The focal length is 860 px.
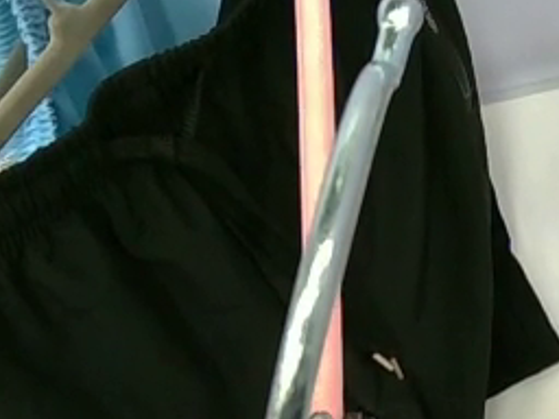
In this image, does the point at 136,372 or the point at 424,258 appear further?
the point at 424,258

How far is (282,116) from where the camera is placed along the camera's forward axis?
0.378 m

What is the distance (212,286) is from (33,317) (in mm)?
85

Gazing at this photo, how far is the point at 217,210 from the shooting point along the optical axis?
376mm

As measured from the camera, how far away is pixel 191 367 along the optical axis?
39.0 centimetres

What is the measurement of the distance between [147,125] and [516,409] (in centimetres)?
38.2

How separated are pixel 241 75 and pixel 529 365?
0.360 metres

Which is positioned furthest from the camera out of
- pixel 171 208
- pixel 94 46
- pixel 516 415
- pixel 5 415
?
pixel 516 415

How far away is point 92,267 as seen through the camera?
343 millimetres

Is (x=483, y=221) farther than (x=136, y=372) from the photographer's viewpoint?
Yes

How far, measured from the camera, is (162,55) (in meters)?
0.338

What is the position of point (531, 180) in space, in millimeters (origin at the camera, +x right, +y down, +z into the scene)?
(211, -24, 710)

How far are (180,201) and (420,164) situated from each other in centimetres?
16.8

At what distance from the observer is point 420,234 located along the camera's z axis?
0.504 meters

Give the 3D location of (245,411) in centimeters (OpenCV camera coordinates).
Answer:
(-1.7, 10.1, 42.3)

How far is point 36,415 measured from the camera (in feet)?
1.089

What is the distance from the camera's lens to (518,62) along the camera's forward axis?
759 mm

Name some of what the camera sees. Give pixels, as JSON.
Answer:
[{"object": "metal hook", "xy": [332, 184]}]
